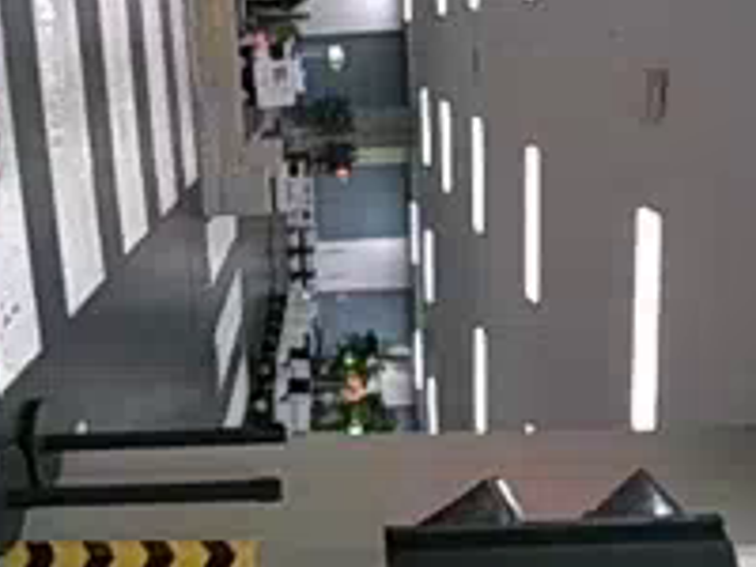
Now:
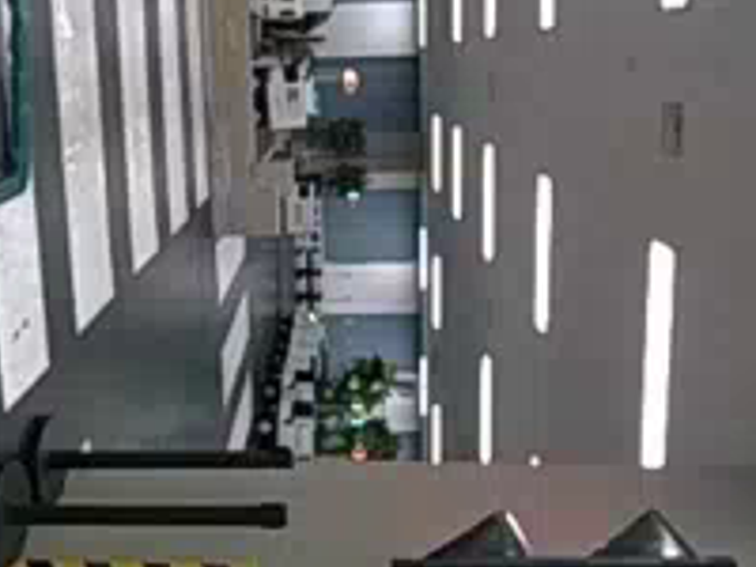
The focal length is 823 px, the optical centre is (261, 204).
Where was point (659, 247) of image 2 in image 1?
[646, 213]
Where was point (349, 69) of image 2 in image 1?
[335, 46]
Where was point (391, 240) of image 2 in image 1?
[382, 215]
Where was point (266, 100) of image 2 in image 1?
[253, 79]
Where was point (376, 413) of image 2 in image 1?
[371, 388]
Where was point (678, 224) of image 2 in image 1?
[662, 187]
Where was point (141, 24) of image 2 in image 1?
[123, 5]
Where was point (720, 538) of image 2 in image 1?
[707, 496]
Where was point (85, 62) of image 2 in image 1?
[66, 45]
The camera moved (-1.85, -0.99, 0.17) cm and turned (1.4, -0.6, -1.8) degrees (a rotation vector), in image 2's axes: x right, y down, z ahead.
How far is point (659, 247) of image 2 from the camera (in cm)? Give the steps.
In image 1: (646, 213)
Lens distortion: small
Corrected for the turn = (646, 213) rotated by (-1.4, 0.6, 1.8) degrees = (656, 246)
Disparity in x = 656 - 659 = -3 px, too small to triangulate
Estimated depth ≈ 411.7 cm
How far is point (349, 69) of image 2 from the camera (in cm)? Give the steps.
In image 1: (335, 46)
Lens distortion: small
Corrected for the turn = (335, 46) rotated by (-1.4, 0.6, 1.8) degrees = (348, 69)
Disparity in x = 348 - 349 = -1 px, too small to triangulate
Estimated depth ≈ 1181.9 cm
